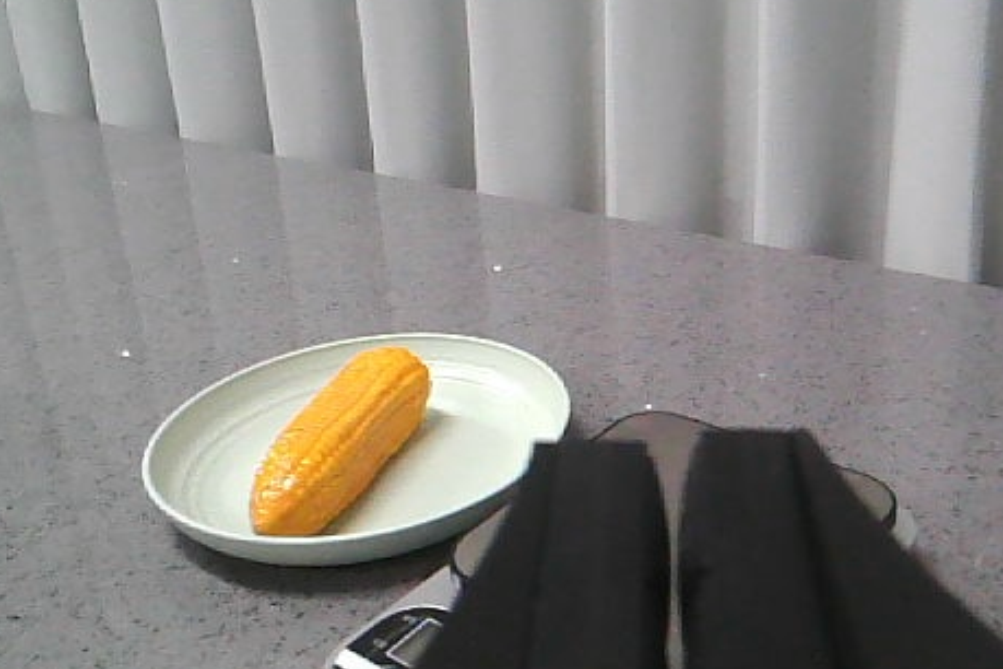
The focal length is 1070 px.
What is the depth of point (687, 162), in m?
0.870
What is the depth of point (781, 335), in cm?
66.9
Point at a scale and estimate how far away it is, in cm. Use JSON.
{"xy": [370, 667], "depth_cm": 37.8}
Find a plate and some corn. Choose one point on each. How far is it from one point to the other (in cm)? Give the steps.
Plate: pixel (501, 401), depth ≈ 57.4 cm
Corn: pixel (331, 453), depth ≈ 47.9 cm
Gap in the image plane ≈ 6.3 cm
Depth gap = 57.4 - 47.9 = 9.5 cm
Total distance = √(gap in the image plane² + depth gap²) = √(6.3² + 9.5²) = 11.4 cm
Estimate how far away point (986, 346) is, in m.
0.648
